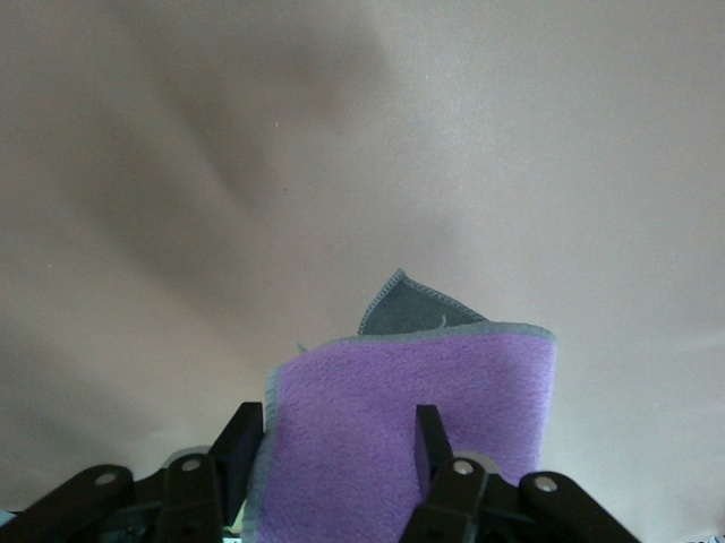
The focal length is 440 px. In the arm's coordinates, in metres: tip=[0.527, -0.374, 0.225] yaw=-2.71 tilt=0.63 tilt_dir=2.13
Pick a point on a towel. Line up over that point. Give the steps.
Towel: at (333, 477)
Where the gripper would land: (322, 165)
Gap right in the image ~ -0.004 m
Gap up in the image ~ -0.013 m
Image right, in the arm's axes = (cos(yaw), sin(yaw)) = (cos(-2.71), sin(-2.71)) = (-0.908, -0.418)
Image up, in the arm's axes = (-sin(yaw), cos(yaw)) = (0.418, -0.908)
Move = gap right * image right + gap up * image up = -0.004 * (-0.908, -0.418) + (-0.013) * (0.418, -0.908) = (-0.002, 0.013) m
Target = tip + move = (0.527, -0.374) + (-0.002, 0.013) = (0.525, -0.361) m
Distance to move = sqrt((-0.002)**2 + 0.013**2) = 0.013 m
Already lined up (within 0.02 m)? 0.013 < 0.02, so yes
